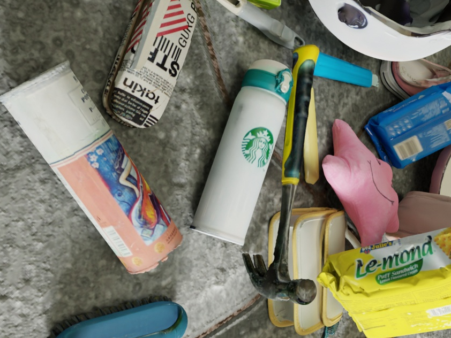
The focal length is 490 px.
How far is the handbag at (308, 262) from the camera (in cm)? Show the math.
Edges: (312, 207), (312, 333)
True span across the line of sight ≈ 17.8 cm
Span in pixels = 333 − 207 = 126 px
Depth = focal length × true span ÷ span in pixels = 490 × 17.8 ÷ 126 = 69.2 cm
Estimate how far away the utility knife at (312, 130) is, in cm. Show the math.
Edges: (312, 87), (312, 184)
True span across the line of sight ≈ 13.7 cm
Span in pixels = 184 − 87 = 97 px
Depth = focal length × true span ÷ span in pixels = 490 × 13.7 ÷ 97 = 69.2 cm
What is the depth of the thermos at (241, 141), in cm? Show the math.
Edges: (275, 60), (215, 238)
True span across the line of sight ≈ 22.8 cm
Span in pixels = √((275 − 215)² + (238 − 60)²) = 188 px
Depth = focal length × true span ÷ span in pixels = 490 × 22.8 ÷ 188 = 59.4 cm
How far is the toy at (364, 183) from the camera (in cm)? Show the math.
Edges: (334, 121), (393, 233)
True span across the line of sight ≈ 18.5 cm
Span in pixels = √((393 − 334)² + (233 − 121)²) = 127 px
Depth = focal length × true span ÷ span in pixels = 490 × 18.5 ÷ 127 = 71.4 cm
